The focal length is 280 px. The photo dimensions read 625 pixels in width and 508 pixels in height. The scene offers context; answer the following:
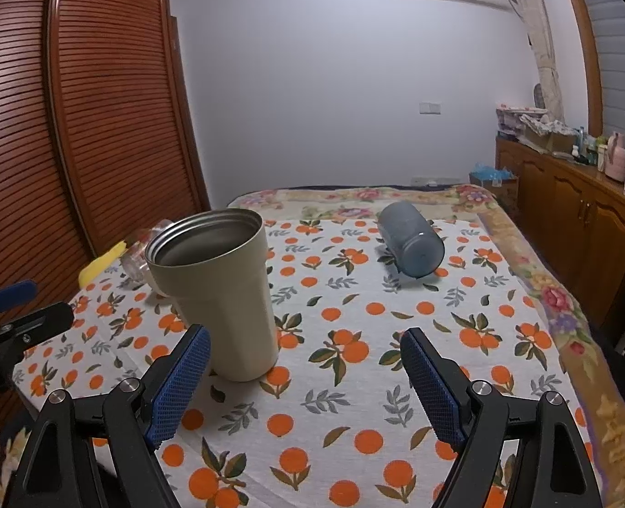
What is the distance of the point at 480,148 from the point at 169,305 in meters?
2.39

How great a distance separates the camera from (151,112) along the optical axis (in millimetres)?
987

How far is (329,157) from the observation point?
2.17 metres

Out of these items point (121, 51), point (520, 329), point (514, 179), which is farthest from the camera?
point (514, 179)

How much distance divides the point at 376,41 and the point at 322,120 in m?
0.78

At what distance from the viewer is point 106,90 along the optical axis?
0.70 metres

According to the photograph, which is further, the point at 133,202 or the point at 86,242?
the point at 133,202

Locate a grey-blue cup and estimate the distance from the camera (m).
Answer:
(411, 240), 0.312 m

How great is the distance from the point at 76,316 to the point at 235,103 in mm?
2200

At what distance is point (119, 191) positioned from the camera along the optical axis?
2.814 feet

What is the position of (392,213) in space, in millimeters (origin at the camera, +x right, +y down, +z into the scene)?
(109, -55, 371)

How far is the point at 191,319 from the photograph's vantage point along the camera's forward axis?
18.2 cm

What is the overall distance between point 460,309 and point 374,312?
9.9 cm

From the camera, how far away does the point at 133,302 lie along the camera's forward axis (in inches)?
13.49

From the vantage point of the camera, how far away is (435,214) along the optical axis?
1134 mm

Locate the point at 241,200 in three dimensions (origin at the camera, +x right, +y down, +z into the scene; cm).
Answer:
(-39.0, -29.9, 150.6)

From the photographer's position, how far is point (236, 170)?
7.696 feet

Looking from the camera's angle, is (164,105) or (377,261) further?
(164,105)
